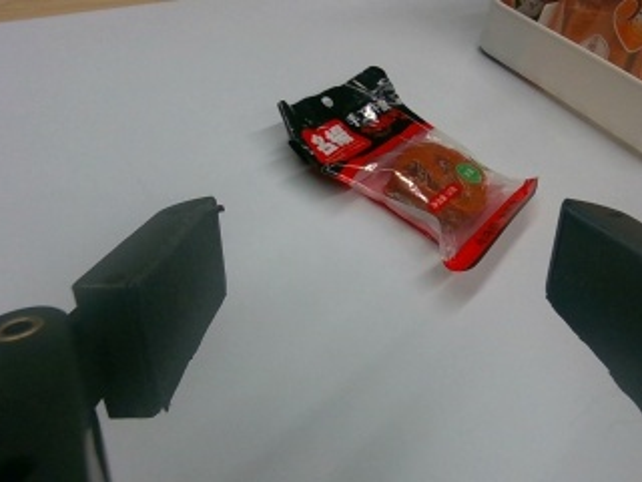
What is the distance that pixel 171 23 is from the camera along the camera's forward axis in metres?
0.36

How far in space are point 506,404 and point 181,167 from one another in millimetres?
211

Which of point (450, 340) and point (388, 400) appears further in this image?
point (450, 340)

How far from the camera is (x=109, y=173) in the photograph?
246 millimetres

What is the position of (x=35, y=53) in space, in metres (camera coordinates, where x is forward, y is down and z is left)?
(0.305, -0.124, 0.188)

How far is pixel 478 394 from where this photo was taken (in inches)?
7.55

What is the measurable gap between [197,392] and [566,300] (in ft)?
0.47

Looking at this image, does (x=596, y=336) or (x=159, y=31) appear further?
(x=159, y=31)

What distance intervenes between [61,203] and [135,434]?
0.12m

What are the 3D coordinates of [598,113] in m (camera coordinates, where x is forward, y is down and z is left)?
(0.348, -0.108, -0.236)

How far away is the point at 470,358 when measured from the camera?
203 millimetres

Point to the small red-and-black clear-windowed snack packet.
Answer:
[408, 175]

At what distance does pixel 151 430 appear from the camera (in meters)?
0.17

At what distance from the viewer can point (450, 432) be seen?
179mm

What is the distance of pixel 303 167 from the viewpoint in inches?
10.73

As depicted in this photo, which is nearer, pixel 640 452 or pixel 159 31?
pixel 640 452

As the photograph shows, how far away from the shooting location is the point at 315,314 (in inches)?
8.16

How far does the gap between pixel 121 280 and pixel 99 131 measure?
229mm
